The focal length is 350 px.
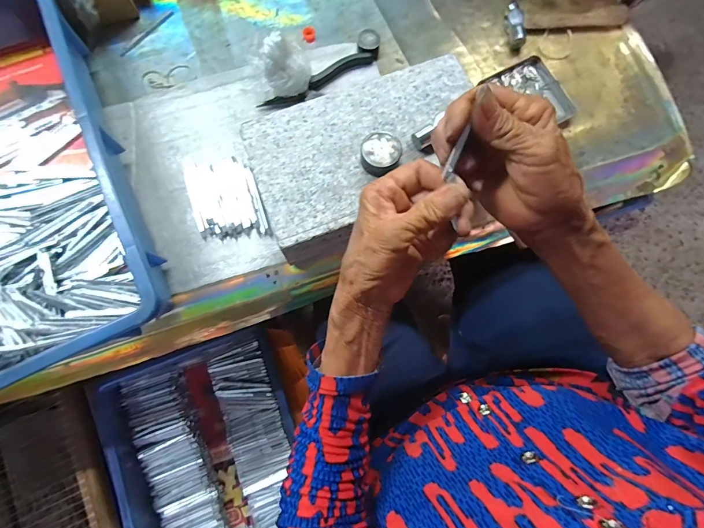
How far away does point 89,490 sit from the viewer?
558 mm

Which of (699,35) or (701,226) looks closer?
(701,226)

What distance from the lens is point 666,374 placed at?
276 millimetres

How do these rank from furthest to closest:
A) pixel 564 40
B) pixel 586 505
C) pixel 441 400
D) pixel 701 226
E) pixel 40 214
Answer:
pixel 701 226 > pixel 564 40 > pixel 40 214 > pixel 441 400 > pixel 586 505

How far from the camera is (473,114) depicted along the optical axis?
20.6 cm

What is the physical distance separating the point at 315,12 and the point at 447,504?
0.582 meters

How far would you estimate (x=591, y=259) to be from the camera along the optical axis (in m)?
0.251

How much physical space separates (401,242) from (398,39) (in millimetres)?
387

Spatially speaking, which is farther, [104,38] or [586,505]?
[104,38]

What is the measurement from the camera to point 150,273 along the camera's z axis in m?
0.329

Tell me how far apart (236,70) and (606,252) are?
465 millimetres

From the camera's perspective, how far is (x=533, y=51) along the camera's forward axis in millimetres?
461

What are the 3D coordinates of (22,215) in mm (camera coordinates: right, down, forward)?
(-372, -55, 391)

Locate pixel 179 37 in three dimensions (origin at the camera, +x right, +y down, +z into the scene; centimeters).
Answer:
(-23.5, -30.9, 47.2)

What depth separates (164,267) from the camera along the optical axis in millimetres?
393

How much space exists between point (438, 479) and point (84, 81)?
53.5 cm

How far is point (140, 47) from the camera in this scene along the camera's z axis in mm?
473

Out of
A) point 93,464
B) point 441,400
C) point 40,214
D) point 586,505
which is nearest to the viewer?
point 586,505

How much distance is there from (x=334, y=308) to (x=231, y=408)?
42.8cm

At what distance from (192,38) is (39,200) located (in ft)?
0.930

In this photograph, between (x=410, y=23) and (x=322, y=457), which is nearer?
(x=322, y=457)

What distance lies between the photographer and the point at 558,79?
446 millimetres

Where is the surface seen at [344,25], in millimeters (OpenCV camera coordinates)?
(-10, -329, 477)
